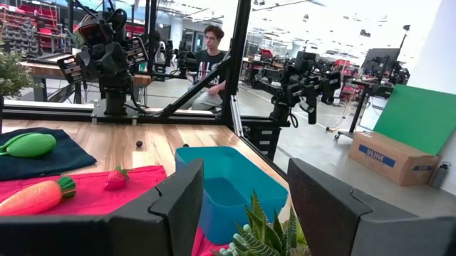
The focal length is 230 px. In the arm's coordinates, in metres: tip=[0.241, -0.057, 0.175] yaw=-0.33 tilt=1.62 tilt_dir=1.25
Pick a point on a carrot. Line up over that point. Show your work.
Carrot: at (40, 196)
Going straight down, the gripper lands: below the picture
Gap right in the picture ≈ -0.245 m
Gap up in the picture ≈ 0.168 m
Picture right, in the arm's axes = (cos(yaw), sin(yaw)) = (cos(-0.33), sin(-0.33)) = (0.946, -0.324)
Picture up, in the arm's axes = (-sin(yaw), cos(yaw)) = (0.324, 0.946)
Move = gap right × picture right + gap up × picture up = -0.245 × (0.946, -0.324) + 0.168 × (0.324, 0.946) = (-0.177, 0.238) m
New position = tip + move = (0.241, -0.057) + (-0.177, 0.238) = (0.064, 0.181) m
Length of the move = √((-0.177)² + 0.238²) = 0.297 m
Lined up before moving (within 0.02 m)? 0.297 ≥ 0.02, so no
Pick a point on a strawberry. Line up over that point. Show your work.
Strawberry: at (117, 176)
Going straight down, the gripper lands: below the picture
Gap right in the picture ≈ -0.179 m
Gap up in the picture ≈ 0.253 m
Picture right, in the arm's axes = (cos(yaw), sin(yaw)) = (cos(-0.33), sin(-0.33)) = (0.946, -0.324)
Picture up, in the arm's axes = (-sin(yaw), cos(yaw)) = (0.324, 0.946)
Move = gap right × picture right + gap up × picture up = -0.179 × (0.946, -0.324) + 0.253 × (0.324, 0.946) = (-0.087, 0.297) m
New position = tip + move = (0.241, -0.057) + (-0.087, 0.297) = (0.154, 0.240) m
Length of the move = √((-0.087)² + 0.297²) = 0.309 m
Lined up before moving (within 0.02 m)? 0.309 ≥ 0.02, so no
